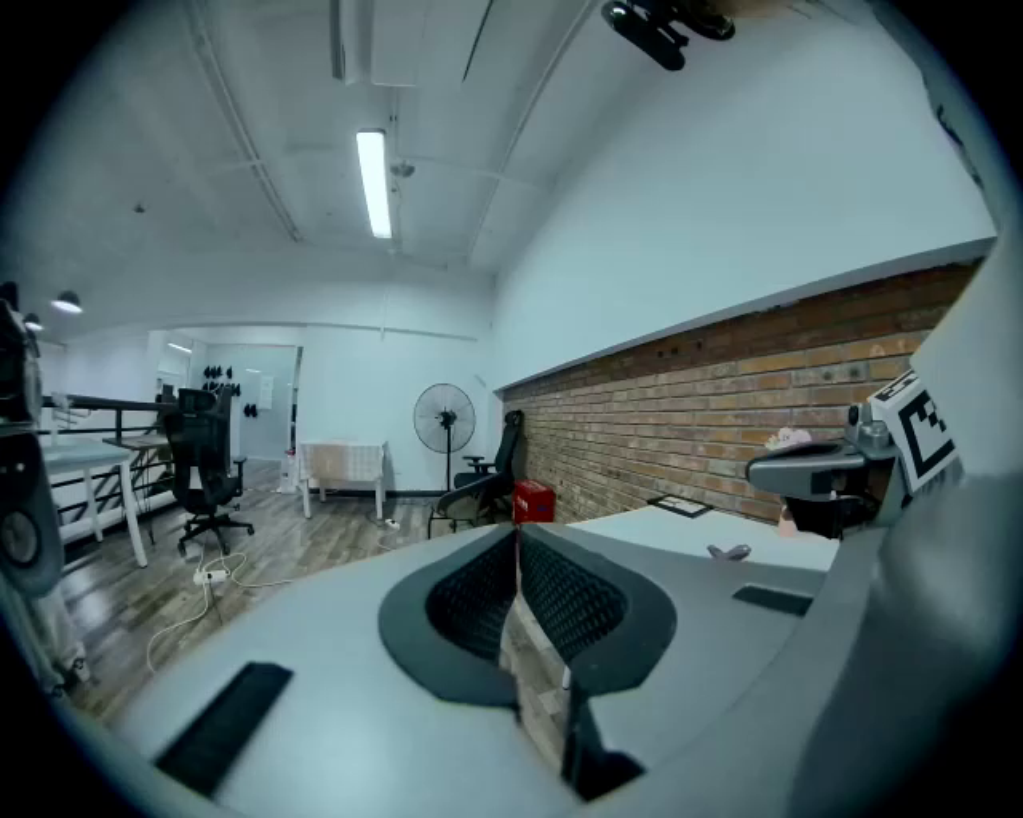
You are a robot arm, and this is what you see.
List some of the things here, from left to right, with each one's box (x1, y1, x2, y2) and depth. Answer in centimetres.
1. small white table: [297, 441, 385, 519]; 201.5 cm
2. black pedestal fan: [414, 383, 475, 492]; 262.2 cm
3. black mesh office chair: [428, 411, 523, 538]; 153.5 cm
4. red box: [513, 479, 555, 524]; 168.7 cm

